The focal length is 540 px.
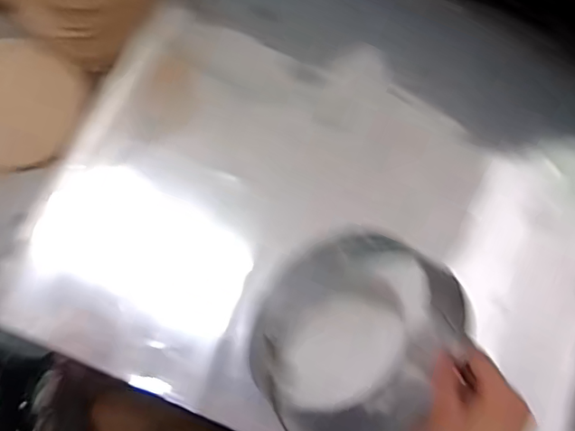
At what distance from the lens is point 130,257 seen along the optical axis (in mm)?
602

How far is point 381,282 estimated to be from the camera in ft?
1.871

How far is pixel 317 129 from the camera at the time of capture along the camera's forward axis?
61.1 centimetres

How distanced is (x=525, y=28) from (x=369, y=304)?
1.276ft

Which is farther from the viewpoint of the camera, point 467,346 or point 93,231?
point 93,231

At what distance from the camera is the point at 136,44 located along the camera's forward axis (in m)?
0.579

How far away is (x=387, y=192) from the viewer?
1.896 feet

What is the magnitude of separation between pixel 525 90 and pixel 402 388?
39.2cm

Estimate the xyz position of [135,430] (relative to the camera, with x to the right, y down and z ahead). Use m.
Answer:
(-0.141, 0.197, 0.505)

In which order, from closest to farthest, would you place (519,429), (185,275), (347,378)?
(519,429)
(347,378)
(185,275)

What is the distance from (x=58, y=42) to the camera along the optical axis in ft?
1.802

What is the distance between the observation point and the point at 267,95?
0.617 meters

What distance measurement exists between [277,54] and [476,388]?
0.395m

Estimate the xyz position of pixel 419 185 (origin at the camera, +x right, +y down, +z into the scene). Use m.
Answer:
(0.134, -0.032, 0.562)

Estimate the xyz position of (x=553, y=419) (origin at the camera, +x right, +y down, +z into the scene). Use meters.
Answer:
(0.250, 0.191, 0.537)

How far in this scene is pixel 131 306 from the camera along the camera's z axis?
59.4 cm

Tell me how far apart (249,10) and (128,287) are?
1.110 ft

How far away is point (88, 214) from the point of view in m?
0.585

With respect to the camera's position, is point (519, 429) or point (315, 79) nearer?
point (519, 429)

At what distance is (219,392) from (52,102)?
1.136ft

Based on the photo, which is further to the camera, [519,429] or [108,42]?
[108,42]

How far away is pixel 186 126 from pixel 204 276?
6.82 inches

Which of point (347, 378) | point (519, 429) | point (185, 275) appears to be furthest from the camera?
point (185, 275)
